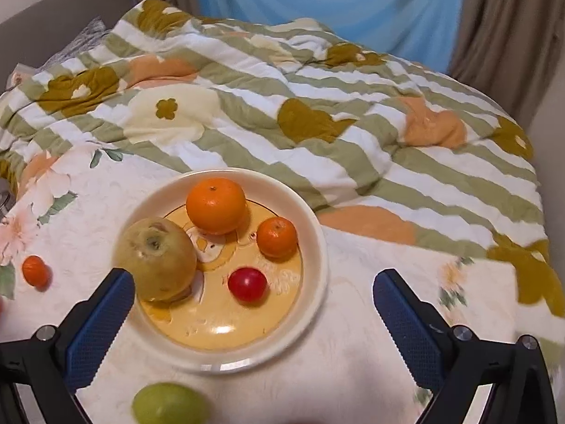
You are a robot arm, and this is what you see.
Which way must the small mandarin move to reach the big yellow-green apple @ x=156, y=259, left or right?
Left.
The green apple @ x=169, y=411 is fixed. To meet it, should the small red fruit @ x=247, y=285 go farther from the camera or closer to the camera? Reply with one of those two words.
Closer.
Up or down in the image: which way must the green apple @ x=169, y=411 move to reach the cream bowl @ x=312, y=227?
Up.
